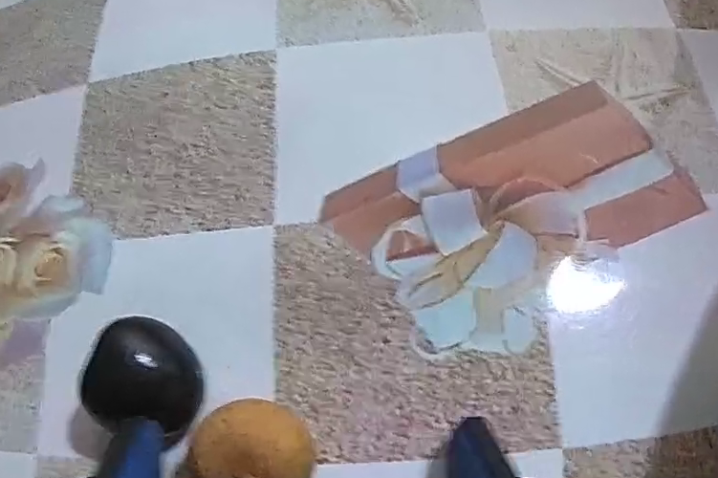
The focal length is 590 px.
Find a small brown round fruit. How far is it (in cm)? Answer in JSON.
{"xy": [251, 450], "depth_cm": 11.2}
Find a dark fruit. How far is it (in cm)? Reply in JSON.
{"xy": [140, 373], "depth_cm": 12.4}
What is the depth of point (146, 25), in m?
0.192
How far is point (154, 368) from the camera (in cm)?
12.5
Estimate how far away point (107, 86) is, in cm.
18.4
